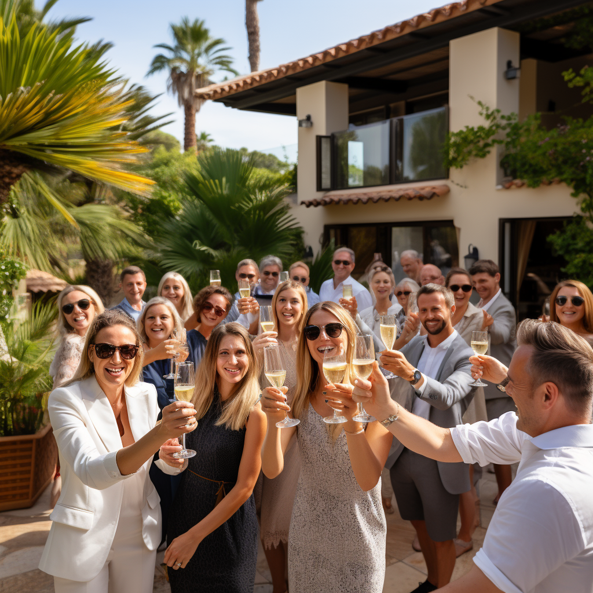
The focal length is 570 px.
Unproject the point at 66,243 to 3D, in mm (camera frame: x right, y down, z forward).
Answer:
(-4064, -938, 10133)

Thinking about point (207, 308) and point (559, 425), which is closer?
point (559, 425)

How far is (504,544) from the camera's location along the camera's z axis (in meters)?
1.42

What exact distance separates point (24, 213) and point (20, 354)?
2.72 meters

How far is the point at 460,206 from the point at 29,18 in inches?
286

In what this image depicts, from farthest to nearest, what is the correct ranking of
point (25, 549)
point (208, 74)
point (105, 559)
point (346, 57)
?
point (208, 74) > point (346, 57) > point (25, 549) > point (105, 559)

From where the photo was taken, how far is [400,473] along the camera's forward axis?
357 centimetres

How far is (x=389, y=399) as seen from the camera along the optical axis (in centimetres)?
231

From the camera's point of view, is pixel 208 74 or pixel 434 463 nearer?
pixel 434 463

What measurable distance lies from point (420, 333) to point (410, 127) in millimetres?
7590

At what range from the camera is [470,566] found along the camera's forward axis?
3.90m

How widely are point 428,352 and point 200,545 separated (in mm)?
1918

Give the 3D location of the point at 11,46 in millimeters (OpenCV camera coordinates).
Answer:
(-2554, -2247, 5137)

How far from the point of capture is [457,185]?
10266 millimetres

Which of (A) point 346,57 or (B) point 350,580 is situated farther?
(A) point 346,57

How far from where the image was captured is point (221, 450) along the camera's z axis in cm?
272

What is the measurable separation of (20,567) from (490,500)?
147 inches

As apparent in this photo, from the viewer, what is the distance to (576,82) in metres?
8.45

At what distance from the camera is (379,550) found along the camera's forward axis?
2604 mm

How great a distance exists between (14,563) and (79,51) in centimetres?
447

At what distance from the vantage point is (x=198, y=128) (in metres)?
42.2

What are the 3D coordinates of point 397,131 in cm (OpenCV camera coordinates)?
(196, -321, 1111)

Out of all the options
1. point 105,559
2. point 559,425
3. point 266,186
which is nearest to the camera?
point 559,425
